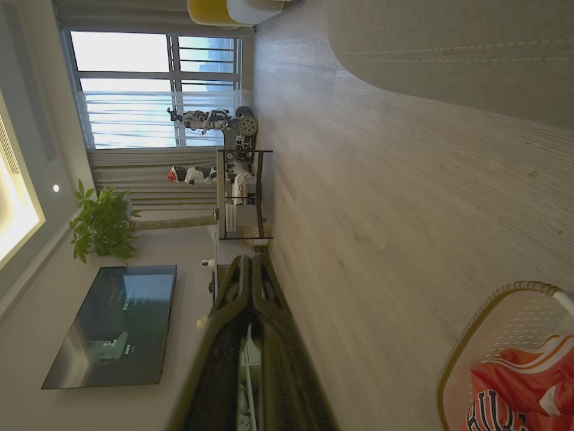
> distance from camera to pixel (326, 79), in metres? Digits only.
1.291
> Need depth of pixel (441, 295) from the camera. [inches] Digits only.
27.4
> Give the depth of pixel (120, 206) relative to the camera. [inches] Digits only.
135.0
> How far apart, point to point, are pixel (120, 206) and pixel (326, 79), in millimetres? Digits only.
3106
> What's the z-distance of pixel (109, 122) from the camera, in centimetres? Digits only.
350.8
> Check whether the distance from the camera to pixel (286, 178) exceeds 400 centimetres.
no
